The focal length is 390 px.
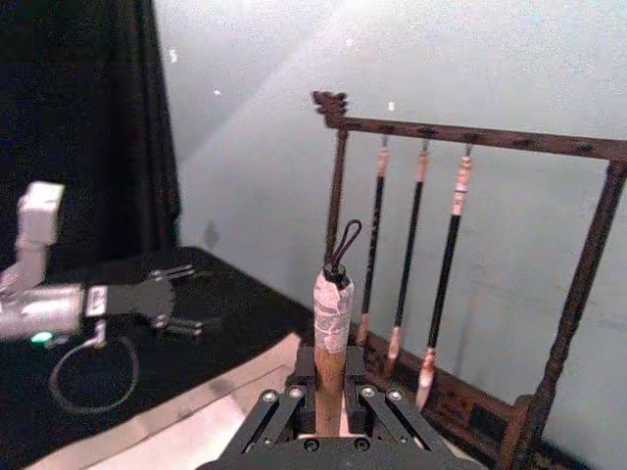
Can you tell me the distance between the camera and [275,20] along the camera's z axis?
0.637m

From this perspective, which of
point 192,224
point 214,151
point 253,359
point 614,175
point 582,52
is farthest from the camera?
point 192,224

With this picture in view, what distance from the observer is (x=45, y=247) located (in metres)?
0.351

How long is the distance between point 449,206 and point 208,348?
1.326 feet

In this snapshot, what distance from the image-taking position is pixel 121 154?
95.4cm

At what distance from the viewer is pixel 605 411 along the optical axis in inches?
15.84

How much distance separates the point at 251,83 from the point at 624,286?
2.076 feet

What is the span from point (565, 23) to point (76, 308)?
56.7 cm

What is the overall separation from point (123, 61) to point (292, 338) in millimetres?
761

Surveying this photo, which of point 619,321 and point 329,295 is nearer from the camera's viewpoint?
point 329,295

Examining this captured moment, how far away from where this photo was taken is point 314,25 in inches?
22.83

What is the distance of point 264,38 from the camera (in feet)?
2.184

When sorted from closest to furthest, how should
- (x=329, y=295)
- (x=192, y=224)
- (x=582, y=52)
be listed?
(x=329, y=295), (x=582, y=52), (x=192, y=224)

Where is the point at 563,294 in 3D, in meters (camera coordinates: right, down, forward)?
(0.270, 0.063, 0.408)

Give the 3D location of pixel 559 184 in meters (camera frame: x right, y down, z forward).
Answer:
(0.254, -0.052, 0.391)

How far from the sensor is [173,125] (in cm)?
96.7

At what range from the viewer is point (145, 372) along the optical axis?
528 mm

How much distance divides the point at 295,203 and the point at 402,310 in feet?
1.133

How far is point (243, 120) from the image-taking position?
0.754 meters

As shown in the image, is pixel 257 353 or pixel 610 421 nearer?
pixel 610 421

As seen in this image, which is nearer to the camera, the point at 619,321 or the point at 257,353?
the point at 619,321

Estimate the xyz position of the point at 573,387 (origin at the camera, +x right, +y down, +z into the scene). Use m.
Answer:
(0.288, 0.167, 0.420)

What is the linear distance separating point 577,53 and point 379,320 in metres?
0.416
